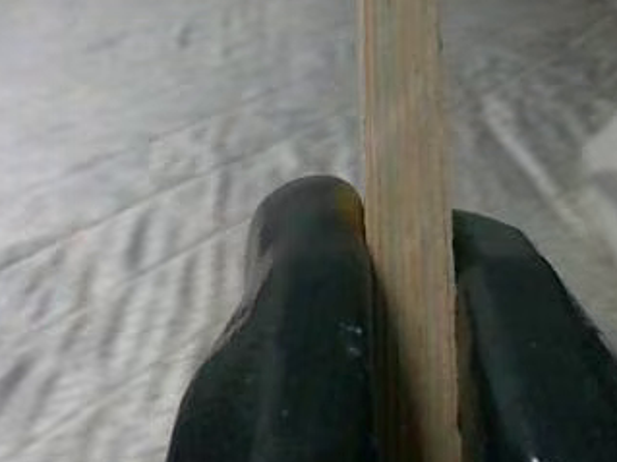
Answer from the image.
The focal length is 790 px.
From point (151, 323), how far is point (248, 74) in millimetres? Tell me briefly.
The vector from point (151, 323) to point (248, 74) has a length of 467 mm.
Estimate how far from the lens point (403, 97) is. Use millimetres. Tell me briefly.
The z-distance from the camera to point (403, 97) is 85 mm.
Is point (151, 323) less than 1000 mm away from where the picture was taken?
Yep
I want to know how far point (498, 97) is from the camera. Use millimetres. Tell me briefly.
From the viewpoint of this photo, point (498, 97) is 955 mm away.
how about point (113, 416), is it farther than 1000 mm from the camera
Nope
Are the camera and point (606, 10) separated by more than 500 mm?
Yep
